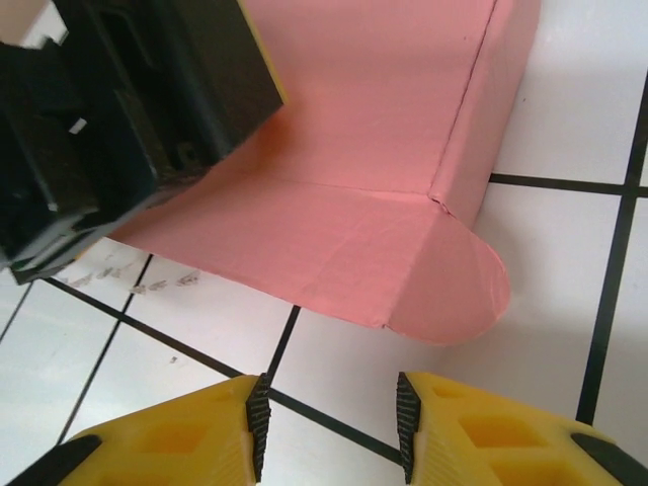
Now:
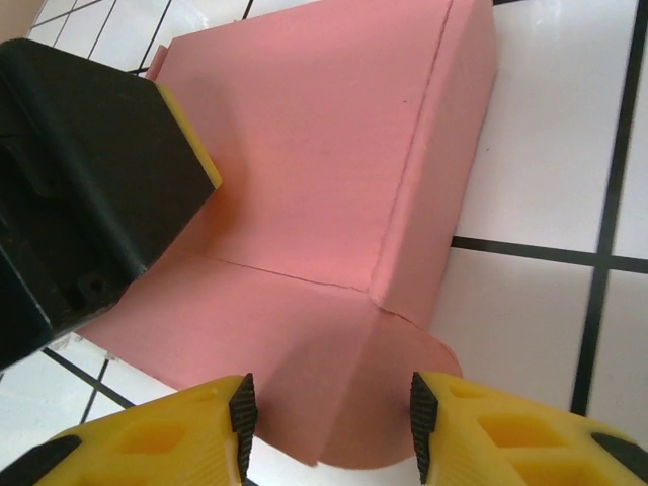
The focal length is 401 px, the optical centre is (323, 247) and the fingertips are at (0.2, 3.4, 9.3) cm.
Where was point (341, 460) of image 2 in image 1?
[408, 330]
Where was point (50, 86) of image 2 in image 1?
out of view
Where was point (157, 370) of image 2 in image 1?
[216, 266]
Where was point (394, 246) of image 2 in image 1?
[456, 153]
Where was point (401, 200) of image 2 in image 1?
[463, 116]
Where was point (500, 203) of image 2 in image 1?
[536, 145]
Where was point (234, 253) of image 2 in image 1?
[289, 172]
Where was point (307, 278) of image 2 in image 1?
[365, 188]
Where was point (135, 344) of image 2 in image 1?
[190, 248]
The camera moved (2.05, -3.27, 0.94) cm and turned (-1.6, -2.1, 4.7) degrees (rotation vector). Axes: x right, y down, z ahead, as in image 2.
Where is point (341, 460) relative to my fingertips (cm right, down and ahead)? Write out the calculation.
In image 1: (408, 330)
Lens distortion: small
Without the rotation = (408, 330) rotated by (1.6, 2.1, -4.7) degrees = (429, 311)
Disparity in y = 311 − 460 = -149 px
Pixels from centre = 311 − 247 = 64 px
Depth = (focal length × move down − pixels from centre × move ahead) / disparity = (401 × (-3.27) − 64 × 0.94) / (-149) = (-1311.27 − 60.16) / (-149) = -1371.43 / (-149) = 9.2 cm
Right of the camera = (x − centre x) × depth / focal length = (341 − 323) × 9.2 / 401 = 0.4 cm
Down from the camera = (y − centre y) × depth / focal length = (460 − 247) × 9.2 / 401 = 4.9 cm
Offset = (right, down, depth) − fingertips = (0.4, 4.9, 9.2) − (0.2, 3.4, 9.3) = (0.2, 1.5, -0.1) cm
Is that point where the fingertips would close? maybe
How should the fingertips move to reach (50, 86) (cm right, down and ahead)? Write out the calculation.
In image 1: out of view, so can't triangulate
Depth ≈ 8.9 cm
Right of the camera = (x − centre x) × depth / focal length = (50 − 323) × 8.9 / 401 = -6.1 cm
Down from the camera = (y − centre y) × depth / focal length = (86 − 247) × 8.9 / 401 = -3.6 cm
Offset = (right, down, depth) − fingertips = (-6.1, -3.6, 8.9) − (0.2, 3.4, 9.3) = (-6.3, -7.0, -0.4) cm
Is that point where the fingertips would close? no
